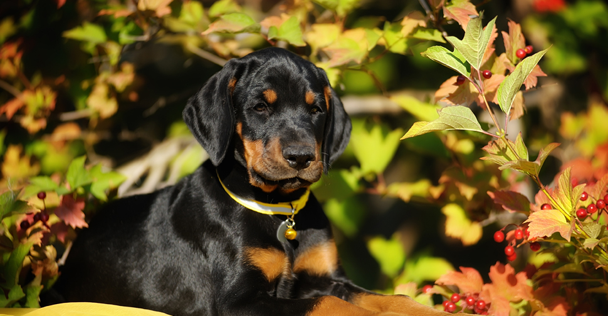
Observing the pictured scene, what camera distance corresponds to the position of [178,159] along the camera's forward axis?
4520 mm

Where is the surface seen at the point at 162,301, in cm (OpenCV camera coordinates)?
(-83, 84, 286)

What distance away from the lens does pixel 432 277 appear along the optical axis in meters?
3.96

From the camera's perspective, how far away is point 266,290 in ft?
8.52

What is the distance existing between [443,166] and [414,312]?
307 centimetres

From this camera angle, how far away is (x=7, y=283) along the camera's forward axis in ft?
9.13

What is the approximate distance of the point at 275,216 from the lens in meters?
2.85

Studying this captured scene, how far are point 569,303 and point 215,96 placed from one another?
226cm

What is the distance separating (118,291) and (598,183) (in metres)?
2.68

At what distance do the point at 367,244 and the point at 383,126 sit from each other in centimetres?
151

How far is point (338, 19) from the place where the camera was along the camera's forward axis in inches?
141

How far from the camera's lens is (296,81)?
9.21 ft

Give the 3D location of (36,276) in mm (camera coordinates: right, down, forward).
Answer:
(-1576, 702, 2896)

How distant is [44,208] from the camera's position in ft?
10.6

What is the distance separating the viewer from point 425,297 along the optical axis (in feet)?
10.4

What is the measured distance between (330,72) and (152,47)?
2374 millimetres

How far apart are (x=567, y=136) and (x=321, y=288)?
3258 mm

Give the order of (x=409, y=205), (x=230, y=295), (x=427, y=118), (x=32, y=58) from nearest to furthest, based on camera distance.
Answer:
(x=230, y=295) → (x=427, y=118) → (x=32, y=58) → (x=409, y=205)

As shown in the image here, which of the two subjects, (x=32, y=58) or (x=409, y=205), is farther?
(x=409, y=205)

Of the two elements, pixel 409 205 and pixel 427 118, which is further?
pixel 409 205

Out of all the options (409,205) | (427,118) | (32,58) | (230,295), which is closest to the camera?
(230,295)

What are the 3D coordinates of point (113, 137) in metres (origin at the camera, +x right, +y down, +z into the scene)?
(-2.07, -0.22, 5.35)
